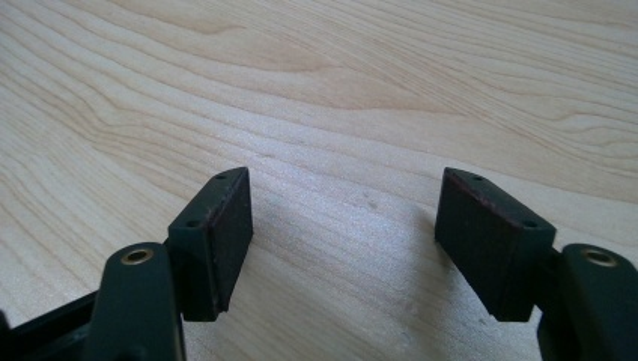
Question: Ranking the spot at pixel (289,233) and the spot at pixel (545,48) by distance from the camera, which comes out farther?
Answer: spot at pixel (545,48)

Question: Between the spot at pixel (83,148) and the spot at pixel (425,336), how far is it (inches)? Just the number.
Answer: 5.5

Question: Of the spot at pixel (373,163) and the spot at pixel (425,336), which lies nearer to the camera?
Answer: spot at pixel (425,336)

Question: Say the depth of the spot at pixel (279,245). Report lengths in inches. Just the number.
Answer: 4.3

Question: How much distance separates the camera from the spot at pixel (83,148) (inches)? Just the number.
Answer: 5.0

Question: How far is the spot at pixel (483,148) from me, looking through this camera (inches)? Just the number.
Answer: 5.0

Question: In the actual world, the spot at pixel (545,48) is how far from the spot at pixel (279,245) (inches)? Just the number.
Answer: 6.0

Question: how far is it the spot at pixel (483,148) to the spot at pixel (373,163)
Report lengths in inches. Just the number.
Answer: 1.7

